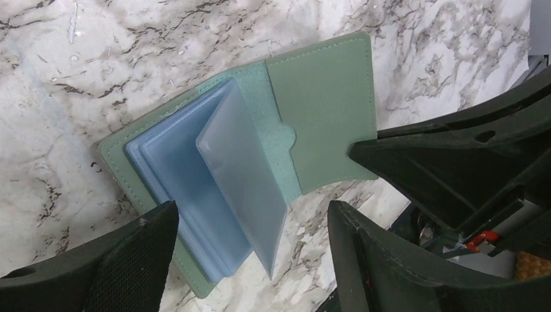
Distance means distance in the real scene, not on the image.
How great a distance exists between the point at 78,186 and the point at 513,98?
21.9cm

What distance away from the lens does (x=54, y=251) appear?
0.15m

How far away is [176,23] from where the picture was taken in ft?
0.56

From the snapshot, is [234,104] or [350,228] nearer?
[350,228]

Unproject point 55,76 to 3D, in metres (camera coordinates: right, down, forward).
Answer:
(-0.092, -0.033, 0.141)

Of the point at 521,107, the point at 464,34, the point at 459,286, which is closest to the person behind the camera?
the point at 459,286

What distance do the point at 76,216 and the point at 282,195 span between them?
0.11 metres

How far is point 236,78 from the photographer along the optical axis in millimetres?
187

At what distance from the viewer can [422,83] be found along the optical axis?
0.34 metres

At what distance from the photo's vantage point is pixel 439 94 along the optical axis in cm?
36.5

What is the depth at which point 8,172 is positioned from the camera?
0.14 meters

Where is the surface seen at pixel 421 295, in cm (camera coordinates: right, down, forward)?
(2.6, 2.5, 6.2)

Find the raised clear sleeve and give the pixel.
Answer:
(239, 177)

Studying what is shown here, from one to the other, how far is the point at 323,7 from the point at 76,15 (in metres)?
0.15

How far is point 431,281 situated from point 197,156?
0.12 metres

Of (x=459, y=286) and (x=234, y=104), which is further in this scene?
(x=234, y=104)

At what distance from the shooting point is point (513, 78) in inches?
20.07

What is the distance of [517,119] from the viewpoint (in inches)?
6.52
